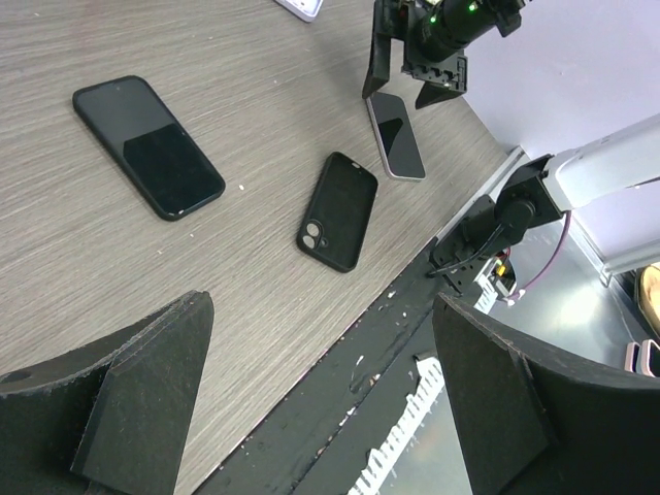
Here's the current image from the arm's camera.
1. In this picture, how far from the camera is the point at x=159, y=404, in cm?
10.0
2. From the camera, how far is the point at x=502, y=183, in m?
0.707
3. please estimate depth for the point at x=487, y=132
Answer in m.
0.745
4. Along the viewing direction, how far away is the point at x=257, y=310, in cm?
38.9
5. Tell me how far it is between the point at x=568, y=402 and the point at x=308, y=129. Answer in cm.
48.6
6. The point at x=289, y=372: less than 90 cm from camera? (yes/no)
yes
